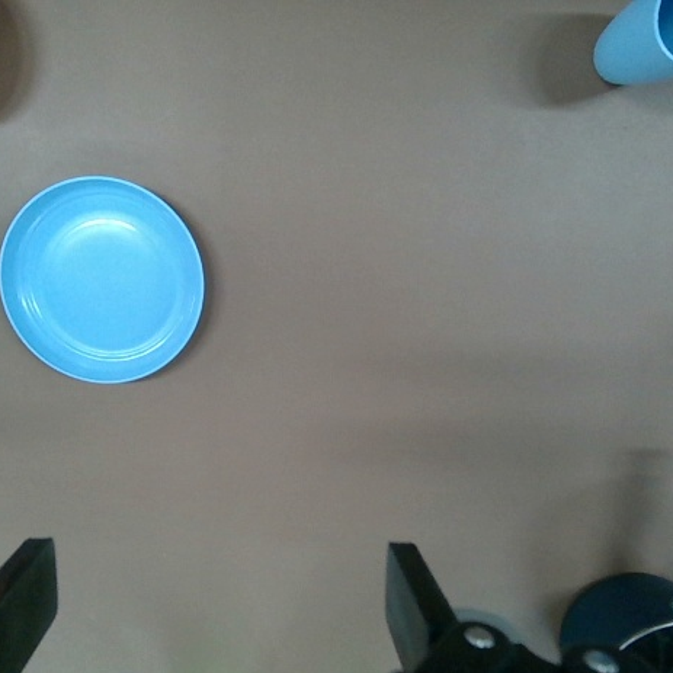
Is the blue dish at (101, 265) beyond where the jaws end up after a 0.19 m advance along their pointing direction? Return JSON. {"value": true}
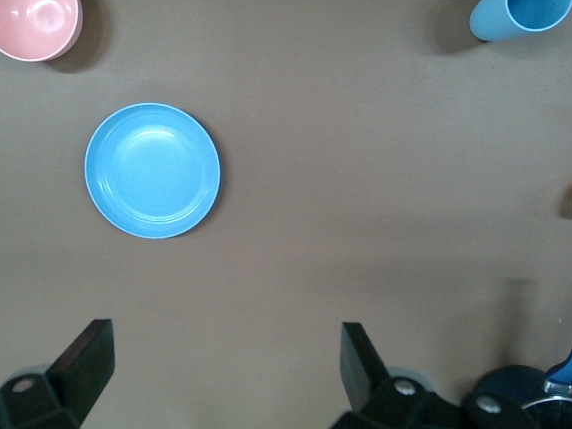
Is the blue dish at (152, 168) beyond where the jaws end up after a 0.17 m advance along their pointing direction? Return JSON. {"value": true}
